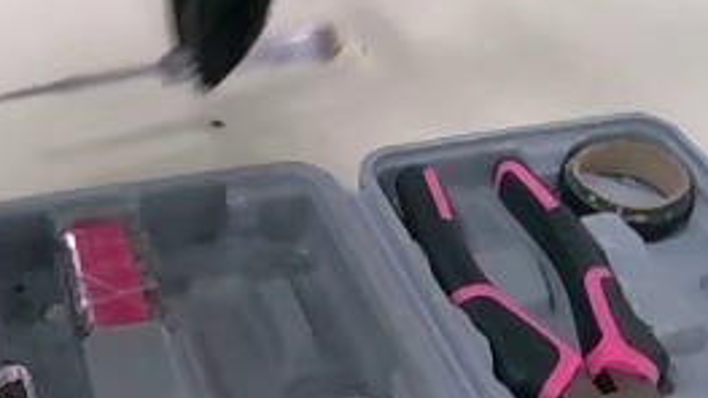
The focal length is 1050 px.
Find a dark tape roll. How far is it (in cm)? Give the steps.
Pixel: (598, 162)
Edges: (565, 158), (693, 208)
Span in pixels = √((693 - 565)² + (208 - 158)²) = 137 px
True span ≈ 4.4 cm
Distance = focal length × true span / span in pixels = 1050 × 4.4 / 137 = 33.7 cm
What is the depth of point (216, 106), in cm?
38.6
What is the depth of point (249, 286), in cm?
30.7
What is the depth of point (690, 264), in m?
0.325
